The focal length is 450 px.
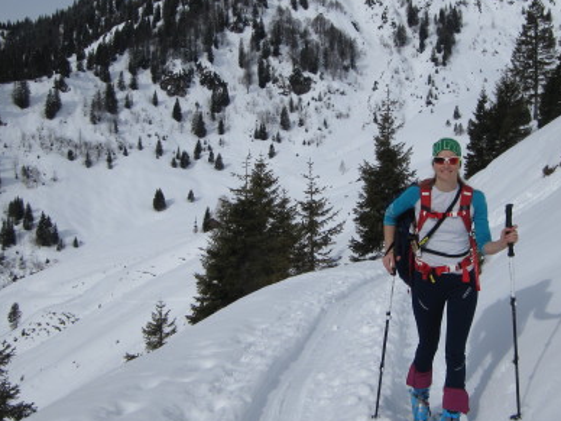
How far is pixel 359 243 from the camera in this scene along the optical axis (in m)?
27.1

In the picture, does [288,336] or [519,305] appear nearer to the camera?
[519,305]

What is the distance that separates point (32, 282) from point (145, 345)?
171 ft

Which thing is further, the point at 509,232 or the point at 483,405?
the point at 483,405

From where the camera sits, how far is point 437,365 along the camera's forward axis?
6372 mm

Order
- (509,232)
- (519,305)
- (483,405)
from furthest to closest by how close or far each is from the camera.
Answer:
(519,305) > (483,405) > (509,232)

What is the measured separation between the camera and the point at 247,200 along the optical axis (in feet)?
75.5

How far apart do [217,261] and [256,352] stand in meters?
14.9

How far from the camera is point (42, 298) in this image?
65.9 m

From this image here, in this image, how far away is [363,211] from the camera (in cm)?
2735

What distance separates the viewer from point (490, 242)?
420cm

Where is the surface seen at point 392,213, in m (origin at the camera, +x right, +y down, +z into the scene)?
(1.19, 0.03, 4.64)

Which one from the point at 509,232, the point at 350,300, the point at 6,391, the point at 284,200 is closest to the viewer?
the point at 509,232

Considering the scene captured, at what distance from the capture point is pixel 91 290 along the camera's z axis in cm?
5900

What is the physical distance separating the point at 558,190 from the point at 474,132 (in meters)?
27.1

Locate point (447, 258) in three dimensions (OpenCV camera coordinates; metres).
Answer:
(1.62, 0.46, 4.22)

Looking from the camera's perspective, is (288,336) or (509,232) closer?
(509,232)

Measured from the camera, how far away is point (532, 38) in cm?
3869

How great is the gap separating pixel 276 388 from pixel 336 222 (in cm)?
4275

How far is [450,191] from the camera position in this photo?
13.9 ft

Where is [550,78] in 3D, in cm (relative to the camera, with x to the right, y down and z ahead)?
(2590, -1260, 4036)

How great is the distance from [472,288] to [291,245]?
930 inches

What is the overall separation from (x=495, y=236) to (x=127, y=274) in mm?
53254
